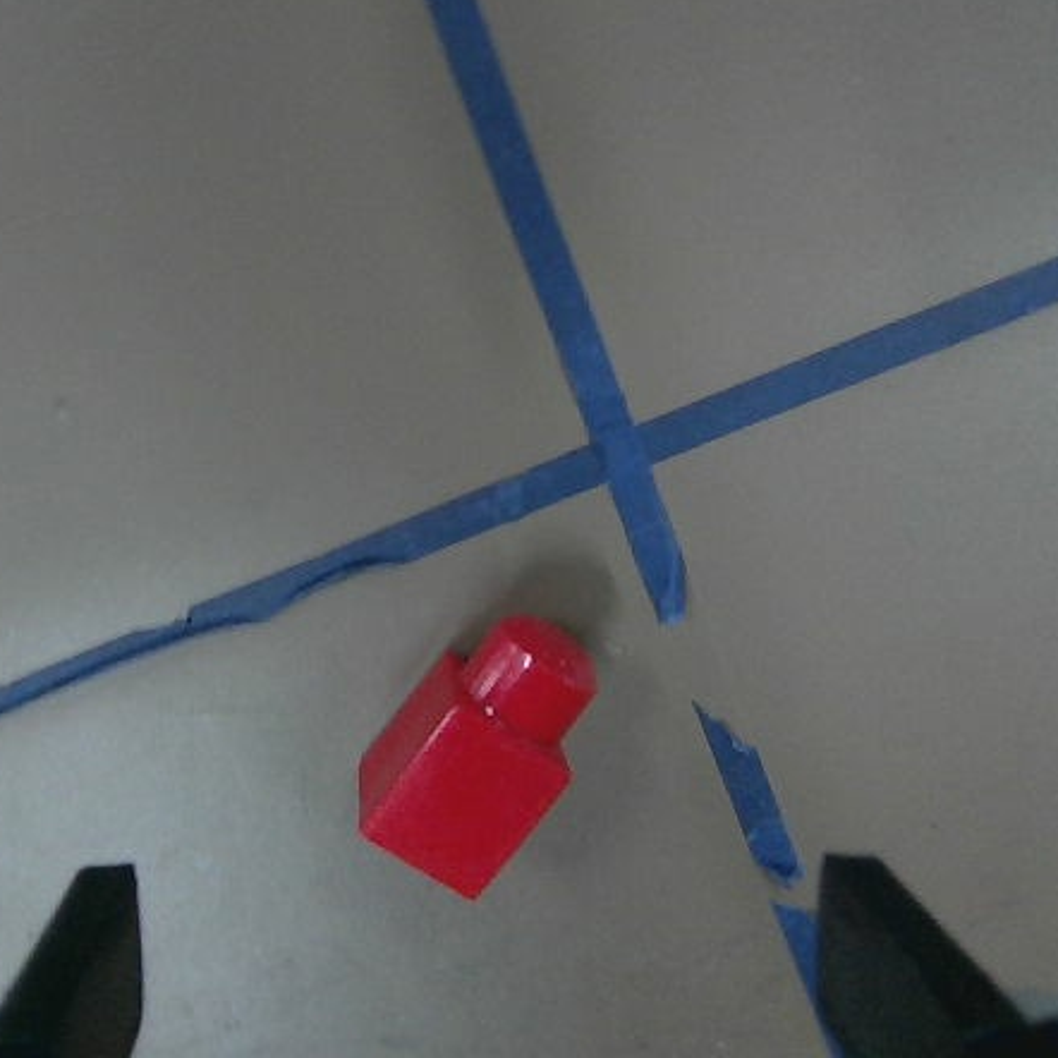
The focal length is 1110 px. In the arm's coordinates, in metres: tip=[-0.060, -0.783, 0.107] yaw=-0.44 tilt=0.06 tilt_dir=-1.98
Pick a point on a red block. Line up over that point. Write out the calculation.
Red block: pixel (463, 771)
Going straight down, the gripper lands at: (445, 688)
Gap right in the image: about 0.004 m
Gap up in the image: about -0.015 m
Image right, in the arm's axes = (cos(yaw), sin(yaw)) = (cos(-0.44), sin(-0.44)) = (0.905, -0.426)
Image up, in the arm's axes = (-sin(yaw), cos(yaw)) = (0.426, 0.905)
Move = gap right * image right + gap up * image up = 0.004 * (0.905, -0.426) + (-0.015) * (0.426, 0.905) = (-0.003, -0.015) m
Target = tip + move = (-0.060, -0.783) + (-0.003, -0.015) = (-0.063, -0.798) m
Distance to move = sqrt((-0.003)^2 + (-0.015)^2) = 0.015 m
Lined up before moving (within 0.02 m)? 0.015 < 0.02, so yes
